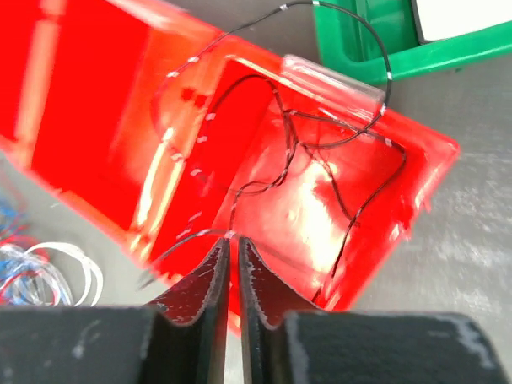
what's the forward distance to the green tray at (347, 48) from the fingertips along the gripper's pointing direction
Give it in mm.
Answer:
78 mm forward.
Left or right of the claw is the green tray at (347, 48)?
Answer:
My answer: right.
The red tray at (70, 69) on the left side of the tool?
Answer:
Yes
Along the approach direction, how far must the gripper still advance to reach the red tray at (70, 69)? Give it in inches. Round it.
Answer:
5 in along the approach axis.
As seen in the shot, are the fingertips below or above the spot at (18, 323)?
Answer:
In the shot, the fingertips are above the spot at (18, 323).
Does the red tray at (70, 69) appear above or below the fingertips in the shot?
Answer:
In the shot, the red tray at (70, 69) is above the fingertips.
